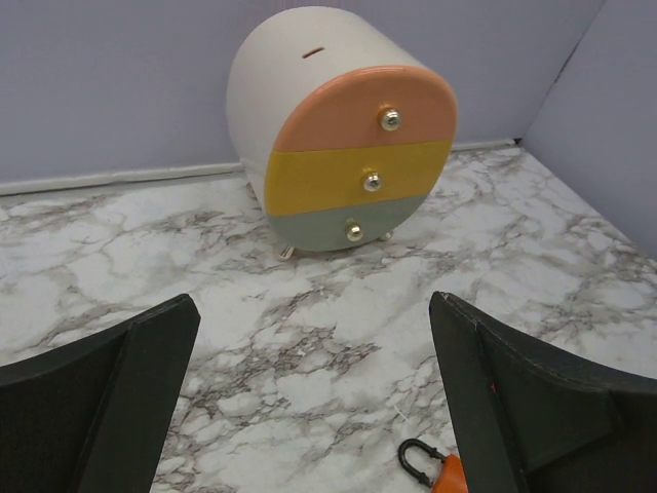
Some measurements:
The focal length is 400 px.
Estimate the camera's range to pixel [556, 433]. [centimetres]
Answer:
6.8
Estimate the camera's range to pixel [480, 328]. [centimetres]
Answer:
10.4
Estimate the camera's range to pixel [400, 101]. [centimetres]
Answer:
38.8
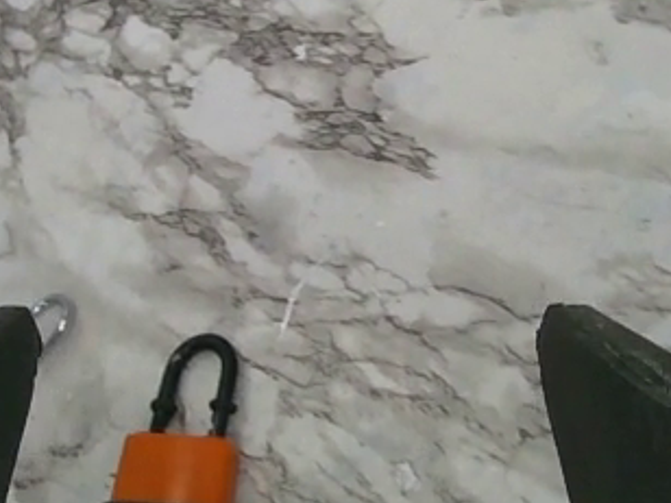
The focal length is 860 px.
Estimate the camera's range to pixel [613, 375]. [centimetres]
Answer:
11.4
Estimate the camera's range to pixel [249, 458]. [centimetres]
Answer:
31.8
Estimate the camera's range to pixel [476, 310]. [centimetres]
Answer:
31.5
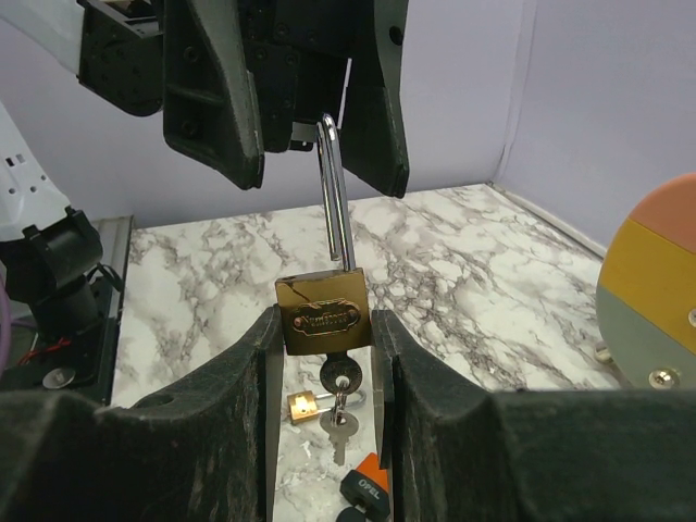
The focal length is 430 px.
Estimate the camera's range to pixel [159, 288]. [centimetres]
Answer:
58.9
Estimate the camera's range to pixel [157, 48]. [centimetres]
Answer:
26.0
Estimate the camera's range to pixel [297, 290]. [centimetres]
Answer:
13.9
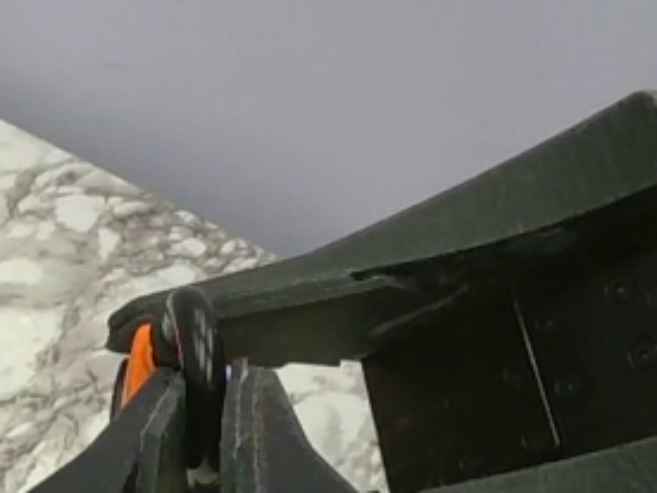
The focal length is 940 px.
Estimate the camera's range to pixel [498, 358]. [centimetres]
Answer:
21.8
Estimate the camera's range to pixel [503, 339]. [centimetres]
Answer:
21.9
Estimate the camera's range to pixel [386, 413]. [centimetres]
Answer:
23.7
